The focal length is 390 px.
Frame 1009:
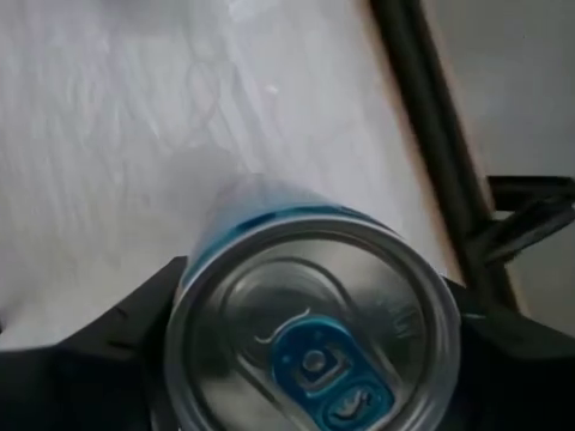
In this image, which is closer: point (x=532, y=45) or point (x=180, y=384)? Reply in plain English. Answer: In this photo, of point (x=532, y=45) and point (x=180, y=384), the one closer to the camera is point (x=180, y=384).
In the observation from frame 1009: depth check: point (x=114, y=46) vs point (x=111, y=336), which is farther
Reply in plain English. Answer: Comparing point (x=111, y=336) and point (x=114, y=46), the more distant object is point (x=114, y=46).
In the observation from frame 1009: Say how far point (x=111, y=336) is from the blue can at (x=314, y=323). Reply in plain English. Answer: In the real scene, point (x=111, y=336) and the blue can at (x=314, y=323) are separated by 37mm, point to point.
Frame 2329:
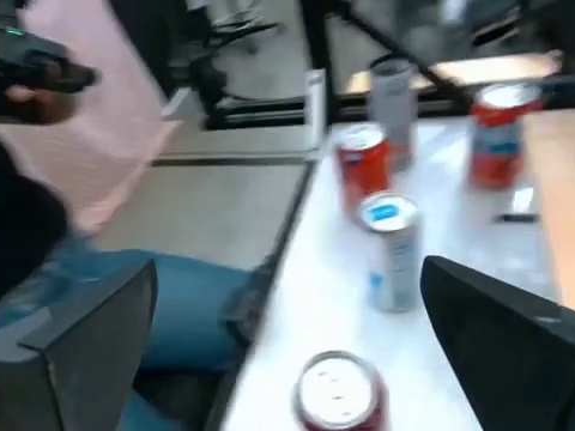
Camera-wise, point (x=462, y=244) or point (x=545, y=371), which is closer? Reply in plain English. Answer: Between point (x=462, y=244) and point (x=545, y=371), the one more in the foreground is point (x=545, y=371).
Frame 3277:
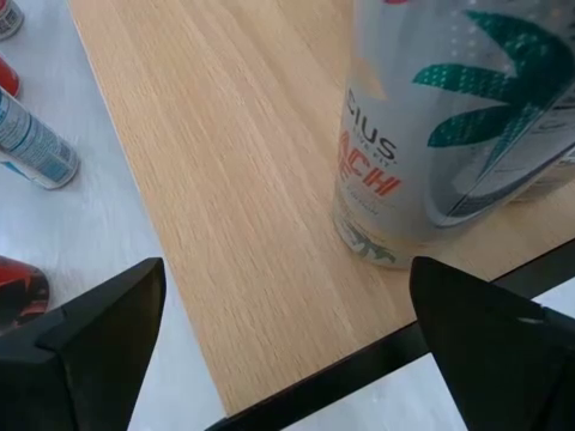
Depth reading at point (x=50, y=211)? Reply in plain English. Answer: Judging by eye, point (x=50, y=211) is 366mm from the camera.
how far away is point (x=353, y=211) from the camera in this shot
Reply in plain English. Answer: From where the picture was taken, point (x=353, y=211) is about 144mm away.
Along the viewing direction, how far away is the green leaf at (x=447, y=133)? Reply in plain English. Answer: The distance from the camera to the green leaf at (x=447, y=133) is 83mm.
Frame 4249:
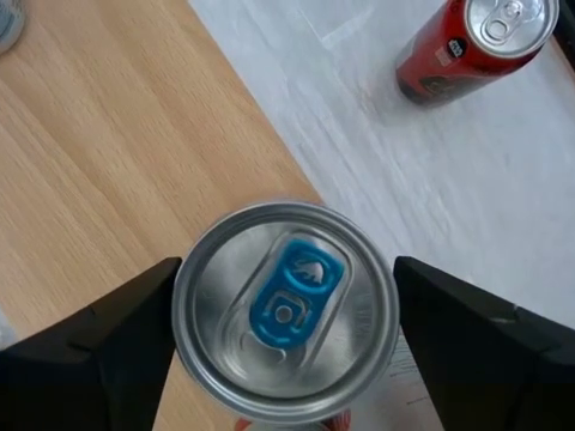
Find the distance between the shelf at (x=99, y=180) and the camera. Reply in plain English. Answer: In camera coordinates, the shelf at (x=99, y=180) has a depth of 215mm.
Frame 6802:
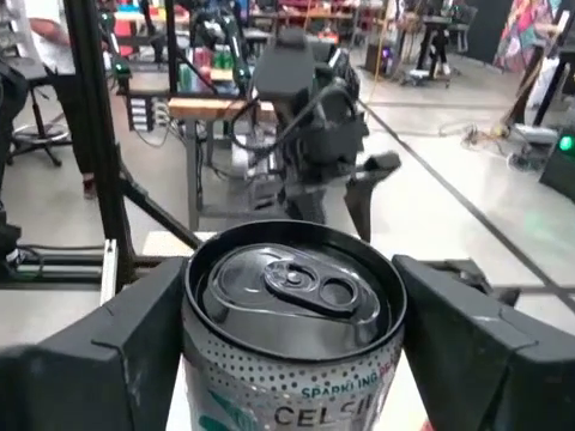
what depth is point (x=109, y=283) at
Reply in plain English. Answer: The distance between the lens and point (x=109, y=283) is 676mm.
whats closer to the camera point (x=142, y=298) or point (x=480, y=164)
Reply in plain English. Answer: From the camera's viewpoint, the closer of point (x=142, y=298) and point (x=480, y=164) is point (x=142, y=298).
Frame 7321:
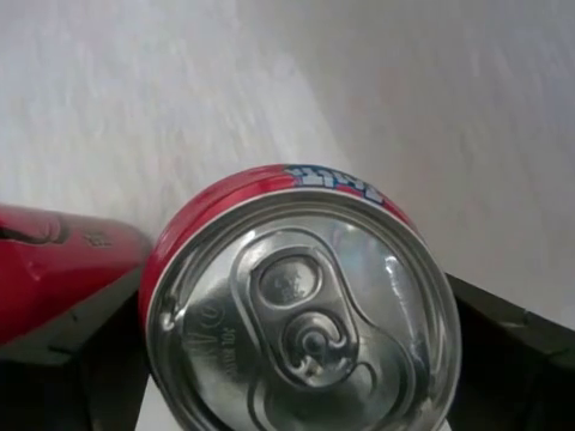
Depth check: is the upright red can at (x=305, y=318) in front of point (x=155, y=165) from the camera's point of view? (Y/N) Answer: Y.
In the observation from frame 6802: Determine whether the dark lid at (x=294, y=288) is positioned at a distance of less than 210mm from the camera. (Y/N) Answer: Y.
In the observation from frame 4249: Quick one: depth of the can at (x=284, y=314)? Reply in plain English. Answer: The can at (x=284, y=314) sits 89mm from the camera.
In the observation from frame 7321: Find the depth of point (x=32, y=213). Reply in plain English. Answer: Point (x=32, y=213) appears at a camera distance of 122mm.
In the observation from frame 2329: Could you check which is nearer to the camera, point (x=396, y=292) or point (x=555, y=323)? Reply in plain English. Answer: Between point (x=396, y=292) and point (x=555, y=323), the one more in the foreground is point (x=555, y=323).
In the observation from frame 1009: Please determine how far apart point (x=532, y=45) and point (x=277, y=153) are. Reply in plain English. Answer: The distance from point (x=532, y=45) to point (x=277, y=153) is 412mm.
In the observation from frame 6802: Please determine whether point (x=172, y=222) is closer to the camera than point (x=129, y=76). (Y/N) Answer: Y.
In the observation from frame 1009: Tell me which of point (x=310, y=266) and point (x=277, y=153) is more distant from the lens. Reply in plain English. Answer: Of point (x=310, y=266) and point (x=277, y=153), the camera is farther from point (x=277, y=153).
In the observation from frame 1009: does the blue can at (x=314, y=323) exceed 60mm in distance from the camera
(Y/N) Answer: Y.
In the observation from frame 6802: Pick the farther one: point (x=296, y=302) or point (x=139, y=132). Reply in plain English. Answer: Between point (x=296, y=302) and point (x=139, y=132), the object deeper in the scene is point (x=139, y=132).
